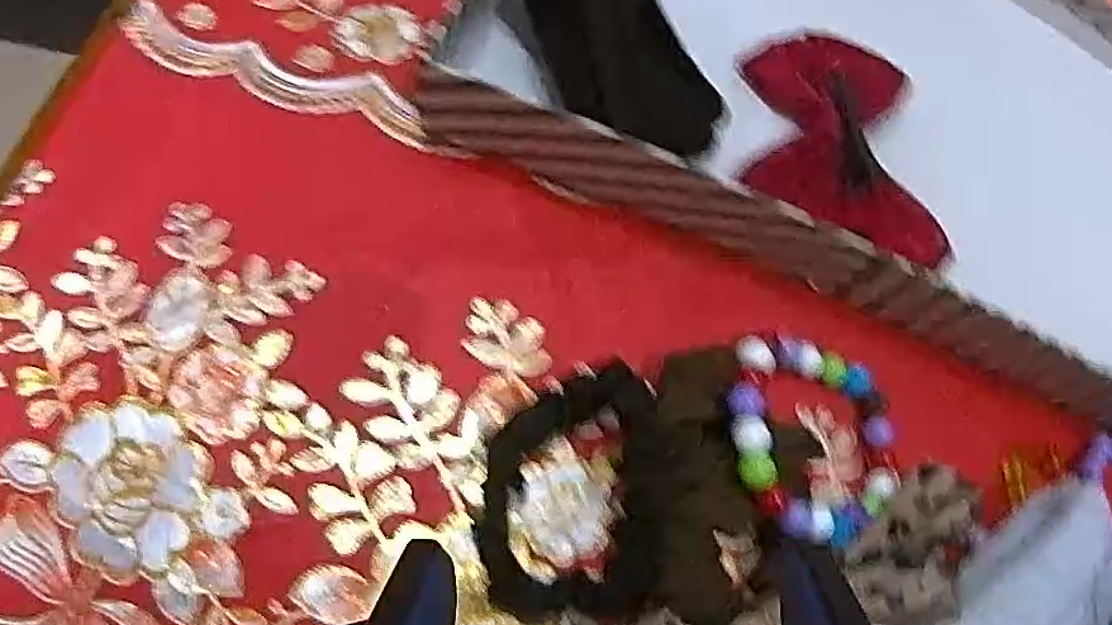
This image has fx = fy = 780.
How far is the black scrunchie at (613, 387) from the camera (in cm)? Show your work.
Real size ≈ 6.3 cm
Edge pixels: (561, 611), (576, 376)
Apparent size = sqrt((576 - 561)^2 + (611 - 376)^2) = 235 px
Depth = focal length * real size / apparent size = 780 * 6.3 / 235 = 20.9 cm
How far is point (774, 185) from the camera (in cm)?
24.9
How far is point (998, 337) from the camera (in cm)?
23.5
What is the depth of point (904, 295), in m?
0.234
